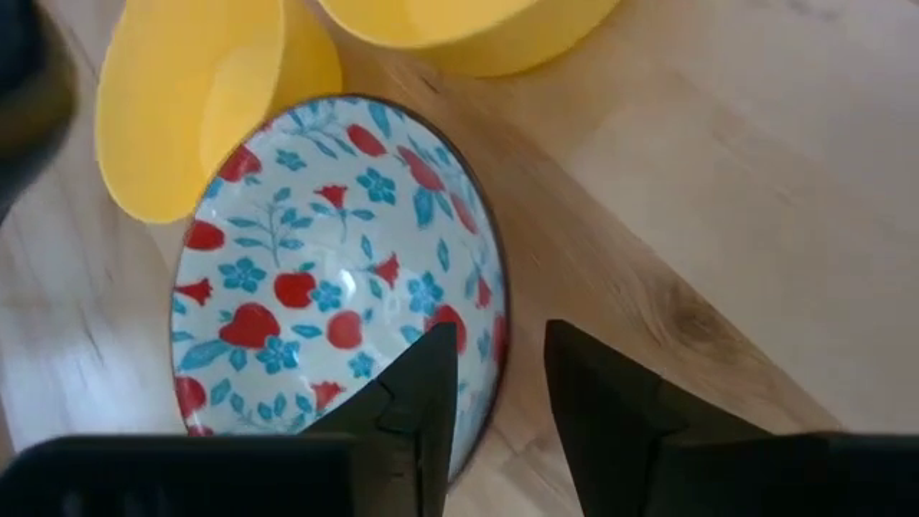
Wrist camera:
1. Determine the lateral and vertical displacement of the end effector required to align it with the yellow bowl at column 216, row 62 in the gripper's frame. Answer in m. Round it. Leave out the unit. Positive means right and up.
[-0.14, 0.07]
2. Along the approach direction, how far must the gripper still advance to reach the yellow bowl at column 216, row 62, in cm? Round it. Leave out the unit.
16
